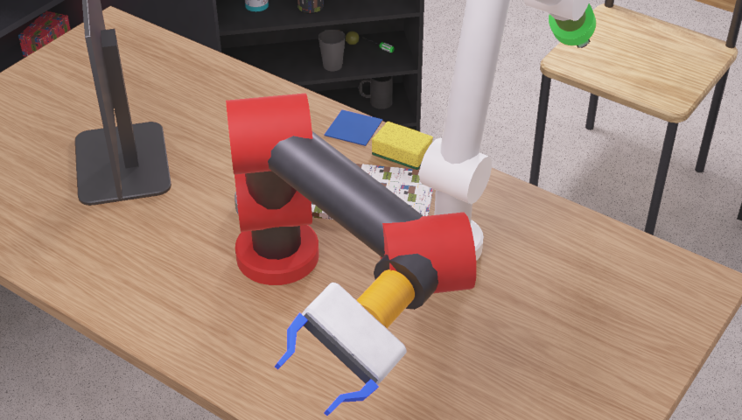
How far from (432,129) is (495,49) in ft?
6.400

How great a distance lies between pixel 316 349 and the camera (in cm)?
178.4

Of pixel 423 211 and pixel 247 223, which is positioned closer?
pixel 247 223

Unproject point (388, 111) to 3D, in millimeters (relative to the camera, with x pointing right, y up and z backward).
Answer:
(54, 298, -3394)

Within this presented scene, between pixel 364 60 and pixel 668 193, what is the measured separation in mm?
1012

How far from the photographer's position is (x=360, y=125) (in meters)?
2.215

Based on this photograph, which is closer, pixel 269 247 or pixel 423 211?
pixel 269 247

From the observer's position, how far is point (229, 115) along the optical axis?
1598 mm

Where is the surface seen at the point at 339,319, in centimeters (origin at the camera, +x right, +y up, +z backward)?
(-4.0, -14.1, -144.0)

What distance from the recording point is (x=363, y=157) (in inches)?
84.40

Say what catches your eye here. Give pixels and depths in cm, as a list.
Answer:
- tile (353, 128): 220.8 cm

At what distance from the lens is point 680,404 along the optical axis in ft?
9.235

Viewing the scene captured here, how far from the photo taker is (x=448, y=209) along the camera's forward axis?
1.856m

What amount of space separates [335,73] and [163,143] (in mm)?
1123

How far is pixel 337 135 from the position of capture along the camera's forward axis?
2.192 meters

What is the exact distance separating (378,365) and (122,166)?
2.879 feet

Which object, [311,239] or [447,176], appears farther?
[311,239]

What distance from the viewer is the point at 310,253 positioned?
1.898 m
